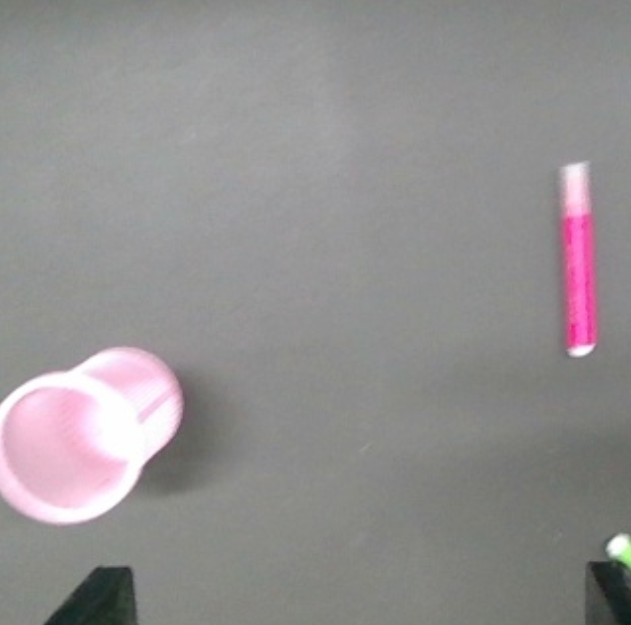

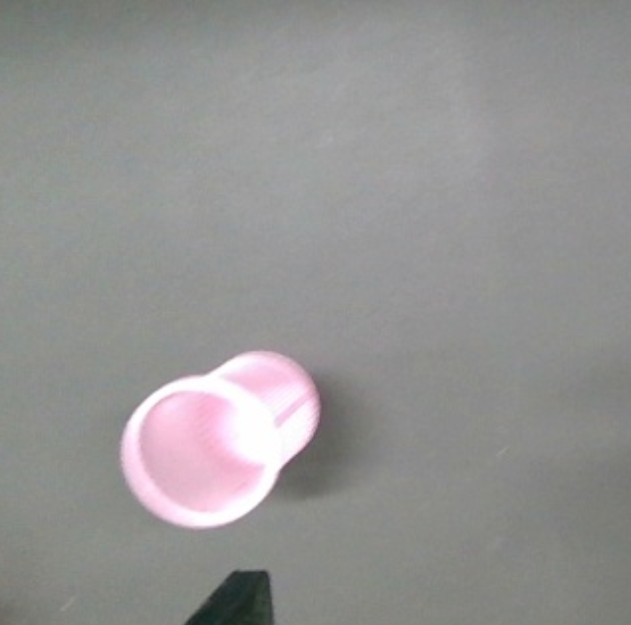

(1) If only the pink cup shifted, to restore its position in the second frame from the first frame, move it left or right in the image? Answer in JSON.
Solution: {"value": "right"}
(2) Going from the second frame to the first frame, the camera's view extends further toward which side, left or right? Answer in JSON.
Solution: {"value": "right"}
